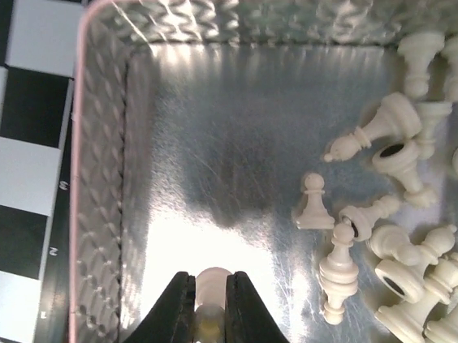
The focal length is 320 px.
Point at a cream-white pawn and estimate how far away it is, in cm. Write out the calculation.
Position in the image: (395, 161)
Edge pixels: (391, 144), (416, 206)
Size in the image = √((416 − 391)² + (206 − 144)²) = 67 px
Actual size ≈ 2.8 cm
Depth = focal length × actual size / size in the image = 320 × 2.8 / 67 = 13.4 cm
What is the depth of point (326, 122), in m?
0.143
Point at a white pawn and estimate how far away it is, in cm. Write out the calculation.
Position in the image: (337, 267)
Edge pixels: (319, 274), (357, 274)
Size in the image = 357 − 319 = 38 px
Actual size ≈ 1.5 cm
Depth = focal length × actual size / size in the image = 320 × 1.5 / 38 = 12.6 cm
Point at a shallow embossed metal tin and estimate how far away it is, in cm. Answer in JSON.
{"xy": [214, 96], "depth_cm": 14.7}
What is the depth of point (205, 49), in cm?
14.6
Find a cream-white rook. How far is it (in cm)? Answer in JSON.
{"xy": [404, 280], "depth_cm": 12.7}
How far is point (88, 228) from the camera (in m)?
0.121
